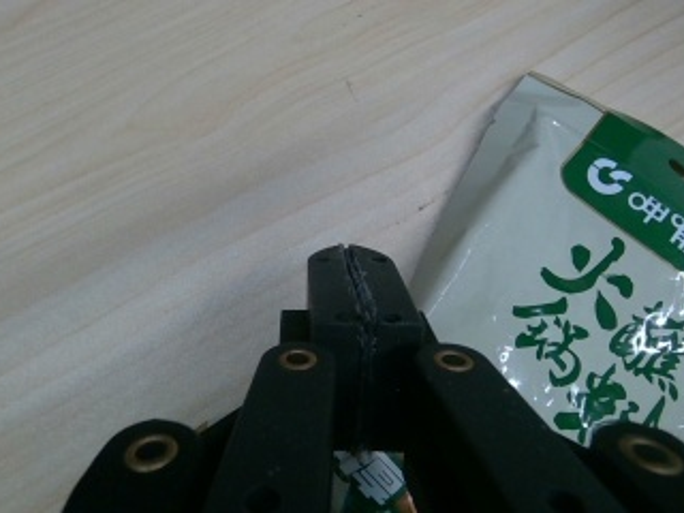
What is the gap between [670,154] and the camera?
0.515ft

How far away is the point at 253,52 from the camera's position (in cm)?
16.7

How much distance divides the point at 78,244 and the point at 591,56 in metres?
0.190

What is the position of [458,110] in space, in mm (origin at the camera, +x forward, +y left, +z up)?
(164, -40, 51)

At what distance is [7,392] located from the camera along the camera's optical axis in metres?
0.118

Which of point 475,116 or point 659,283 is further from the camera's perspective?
point 475,116

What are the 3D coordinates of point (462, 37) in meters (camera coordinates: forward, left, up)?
(0.176, -0.045, 0.082)

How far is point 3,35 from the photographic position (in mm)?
162

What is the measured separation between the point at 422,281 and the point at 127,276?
0.286 feet

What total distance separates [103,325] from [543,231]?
0.432 feet

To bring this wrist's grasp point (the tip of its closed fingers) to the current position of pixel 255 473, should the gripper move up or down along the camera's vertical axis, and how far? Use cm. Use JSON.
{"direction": "down", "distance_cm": 1.6}

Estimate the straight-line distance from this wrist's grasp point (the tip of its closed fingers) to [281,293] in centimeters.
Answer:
2.8

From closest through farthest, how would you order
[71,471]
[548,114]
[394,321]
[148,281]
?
[394,321] < [71,471] < [148,281] < [548,114]

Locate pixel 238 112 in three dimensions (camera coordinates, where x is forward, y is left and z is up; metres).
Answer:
(0.157, 0.036, 0.050)

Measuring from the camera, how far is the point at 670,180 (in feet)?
0.496

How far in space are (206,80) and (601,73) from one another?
0.468ft

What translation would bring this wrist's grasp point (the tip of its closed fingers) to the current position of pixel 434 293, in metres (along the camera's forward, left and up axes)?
(0.024, -0.026, -0.003)

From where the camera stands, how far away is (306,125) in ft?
0.515

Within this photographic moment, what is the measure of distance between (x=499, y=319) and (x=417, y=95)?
0.269 feet

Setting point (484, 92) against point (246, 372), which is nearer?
point (246, 372)

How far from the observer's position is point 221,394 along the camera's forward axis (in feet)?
0.401

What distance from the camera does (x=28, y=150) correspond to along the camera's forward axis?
14.5 cm

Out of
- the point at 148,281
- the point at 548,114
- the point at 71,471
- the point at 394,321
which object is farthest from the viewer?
the point at 548,114

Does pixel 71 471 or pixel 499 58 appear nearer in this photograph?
pixel 71 471

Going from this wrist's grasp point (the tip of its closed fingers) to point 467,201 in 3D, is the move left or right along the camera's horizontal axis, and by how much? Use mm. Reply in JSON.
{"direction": "right", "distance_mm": 38}

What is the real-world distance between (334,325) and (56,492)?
0.091 m

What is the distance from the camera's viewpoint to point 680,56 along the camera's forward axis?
0.594 feet
